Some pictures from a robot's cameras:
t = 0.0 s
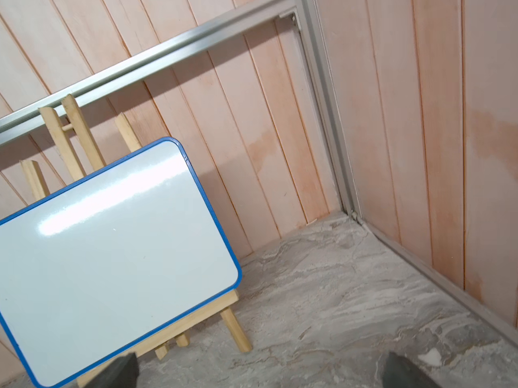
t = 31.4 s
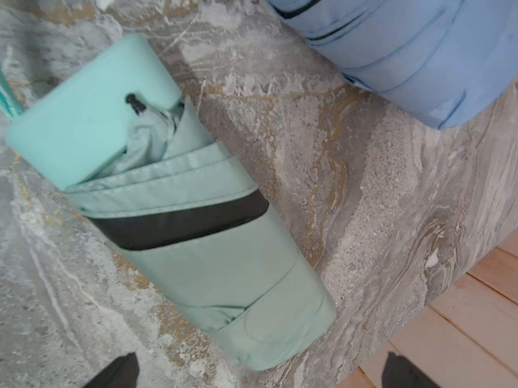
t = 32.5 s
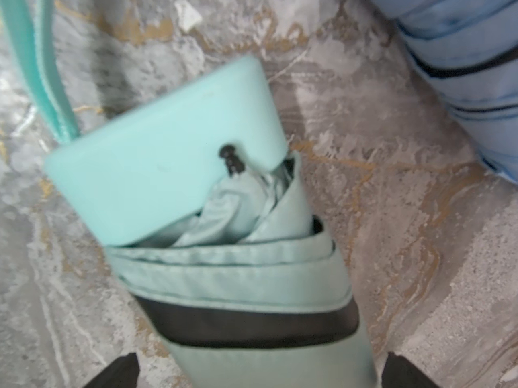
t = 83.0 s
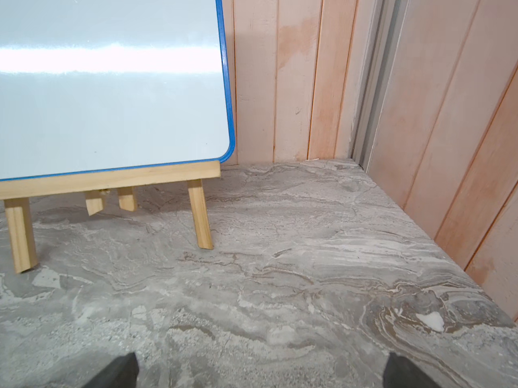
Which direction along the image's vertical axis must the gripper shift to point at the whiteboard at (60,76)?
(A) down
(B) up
(B) up

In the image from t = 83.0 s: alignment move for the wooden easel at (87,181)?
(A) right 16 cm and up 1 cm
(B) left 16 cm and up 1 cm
(B) left 16 cm and up 1 cm

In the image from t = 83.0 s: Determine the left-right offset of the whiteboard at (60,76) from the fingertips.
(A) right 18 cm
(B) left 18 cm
(B) left 18 cm

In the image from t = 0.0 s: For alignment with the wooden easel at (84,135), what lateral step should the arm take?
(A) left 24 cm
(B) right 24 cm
(A) left 24 cm

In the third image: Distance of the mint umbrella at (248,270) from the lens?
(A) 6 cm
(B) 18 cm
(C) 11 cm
(A) 6 cm

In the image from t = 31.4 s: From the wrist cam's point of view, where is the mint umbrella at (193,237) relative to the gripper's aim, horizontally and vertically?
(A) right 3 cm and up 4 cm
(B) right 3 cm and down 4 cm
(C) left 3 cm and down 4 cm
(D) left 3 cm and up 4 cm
(D) left 3 cm and up 4 cm

